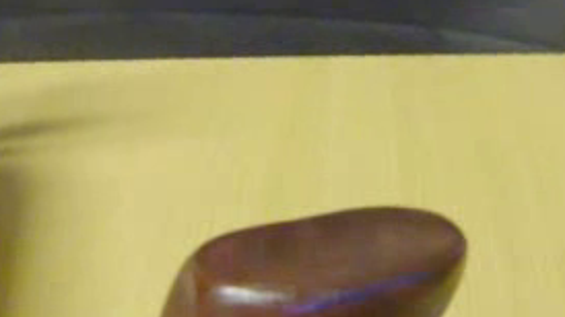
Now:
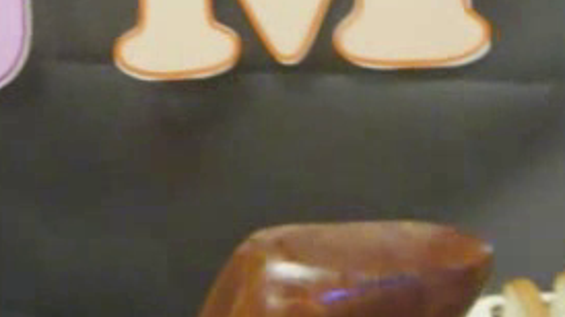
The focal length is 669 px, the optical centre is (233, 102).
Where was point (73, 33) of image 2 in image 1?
out of view
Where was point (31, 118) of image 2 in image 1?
out of view
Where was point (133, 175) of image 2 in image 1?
out of view
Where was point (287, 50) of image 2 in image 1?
out of view
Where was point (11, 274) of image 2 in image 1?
out of view
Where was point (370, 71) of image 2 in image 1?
out of view
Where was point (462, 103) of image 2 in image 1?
out of view
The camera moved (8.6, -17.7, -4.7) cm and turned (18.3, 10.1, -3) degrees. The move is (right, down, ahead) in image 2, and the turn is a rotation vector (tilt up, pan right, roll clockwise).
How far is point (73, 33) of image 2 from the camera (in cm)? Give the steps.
In image 1: out of view, so can't triangulate
Estimated depth ≈ 67.6 cm
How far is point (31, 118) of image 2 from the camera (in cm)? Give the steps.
In image 1: out of view, so can't triangulate
Estimated depth ≈ 69.9 cm
